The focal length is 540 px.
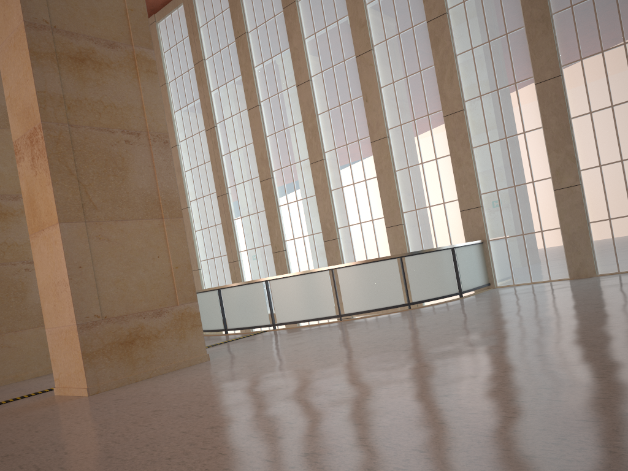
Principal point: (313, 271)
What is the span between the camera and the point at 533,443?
14.3 ft

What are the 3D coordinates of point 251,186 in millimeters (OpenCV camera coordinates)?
(-3079, -4172, 26848)

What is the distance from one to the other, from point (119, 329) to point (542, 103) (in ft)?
47.9

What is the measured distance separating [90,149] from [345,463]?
31.6 ft

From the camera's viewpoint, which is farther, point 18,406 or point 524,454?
point 18,406

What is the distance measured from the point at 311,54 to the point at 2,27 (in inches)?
562

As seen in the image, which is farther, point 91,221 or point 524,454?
point 91,221

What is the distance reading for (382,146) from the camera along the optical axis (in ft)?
70.8

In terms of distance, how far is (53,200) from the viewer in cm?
1093

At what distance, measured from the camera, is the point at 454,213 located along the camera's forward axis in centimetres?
2010

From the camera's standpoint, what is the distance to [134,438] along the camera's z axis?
677cm

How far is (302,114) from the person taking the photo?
2405 centimetres

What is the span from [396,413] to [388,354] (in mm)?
3742

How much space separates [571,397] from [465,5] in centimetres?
1739

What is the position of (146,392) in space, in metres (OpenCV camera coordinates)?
(-3.11, 2.26, 10.06)

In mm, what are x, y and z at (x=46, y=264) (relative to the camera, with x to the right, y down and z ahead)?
(-5647, -136, 11448)

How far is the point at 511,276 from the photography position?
747 inches

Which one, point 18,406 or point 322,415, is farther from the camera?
point 18,406

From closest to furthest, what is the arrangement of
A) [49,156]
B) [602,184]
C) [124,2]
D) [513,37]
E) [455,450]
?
[455,450]
[49,156]
[124,2]
[602,184]
[513,37]

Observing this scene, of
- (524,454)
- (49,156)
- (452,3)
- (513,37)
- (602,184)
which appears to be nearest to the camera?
(524,454)

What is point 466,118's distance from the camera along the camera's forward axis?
19352mm

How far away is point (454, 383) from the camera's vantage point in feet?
22.0

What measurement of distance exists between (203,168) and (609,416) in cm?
2667
